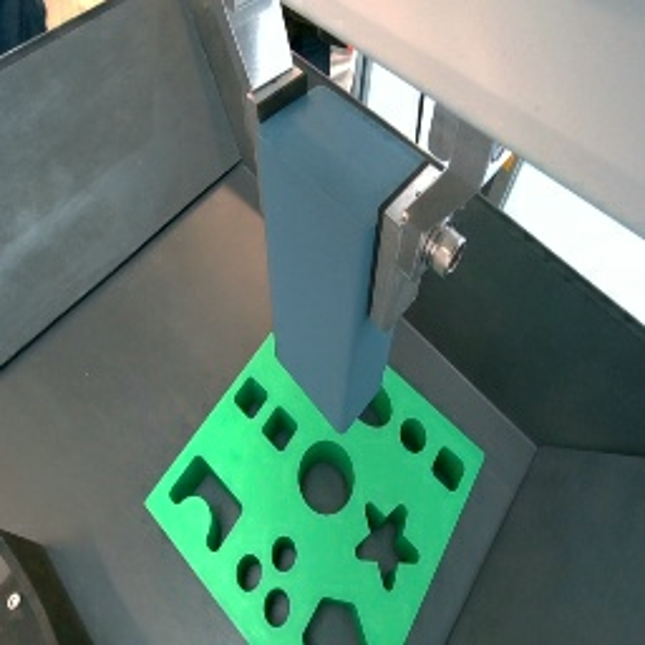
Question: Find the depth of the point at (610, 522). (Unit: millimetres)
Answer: 341 mm

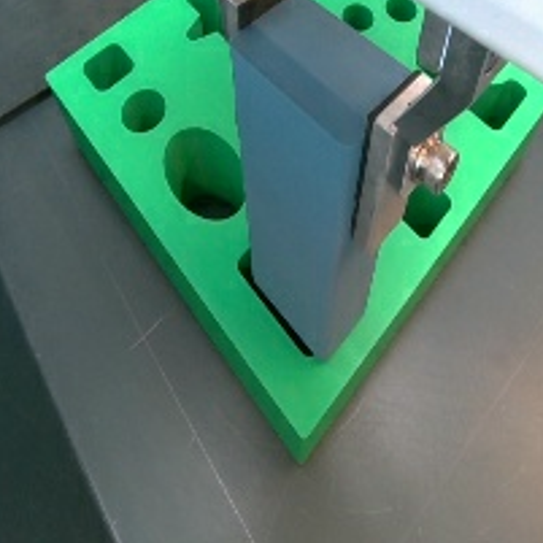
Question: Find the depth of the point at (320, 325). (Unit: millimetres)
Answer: 178 mm

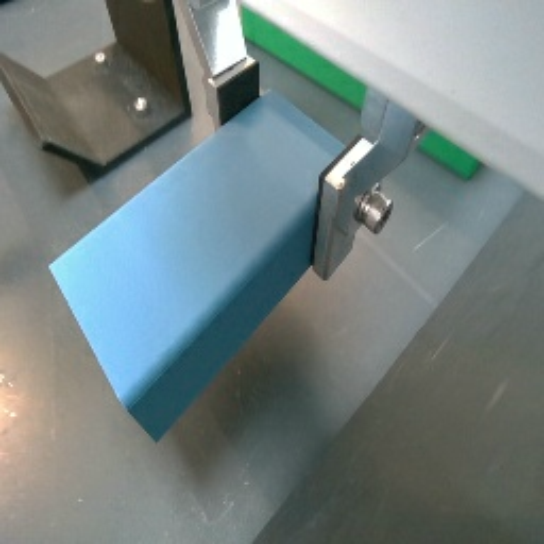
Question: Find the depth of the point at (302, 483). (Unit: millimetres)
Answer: 141 mm

